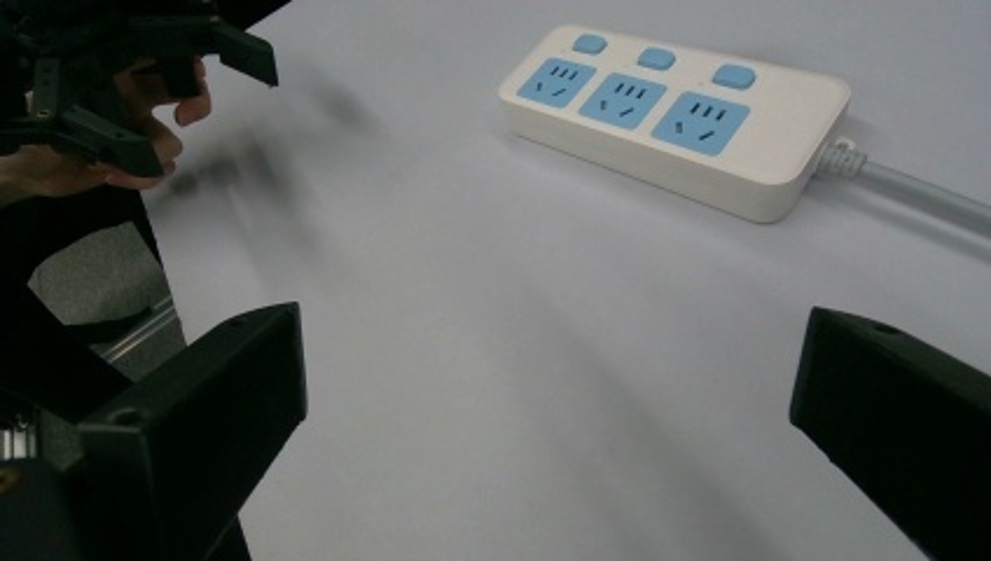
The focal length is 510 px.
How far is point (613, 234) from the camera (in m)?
0.25
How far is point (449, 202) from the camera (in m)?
0.30
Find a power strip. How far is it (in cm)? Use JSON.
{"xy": [676, 113], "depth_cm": 24.3}
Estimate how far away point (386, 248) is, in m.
0.29
